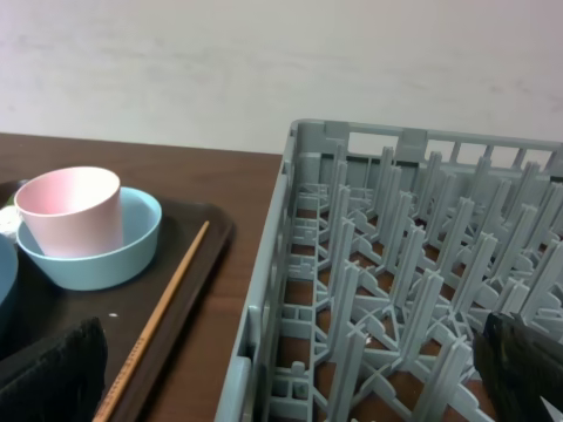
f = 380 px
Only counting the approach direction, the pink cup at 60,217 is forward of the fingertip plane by 173 mm.
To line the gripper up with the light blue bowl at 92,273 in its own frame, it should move 158 mm left and 105 mm down.
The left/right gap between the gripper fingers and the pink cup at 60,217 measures 164 mm left.
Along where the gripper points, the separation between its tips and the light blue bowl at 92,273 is 186 mm.
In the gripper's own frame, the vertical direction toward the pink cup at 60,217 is down.
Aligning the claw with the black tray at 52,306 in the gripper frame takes 192 mm left and 130 mm down.
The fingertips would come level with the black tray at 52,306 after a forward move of 175 mm.
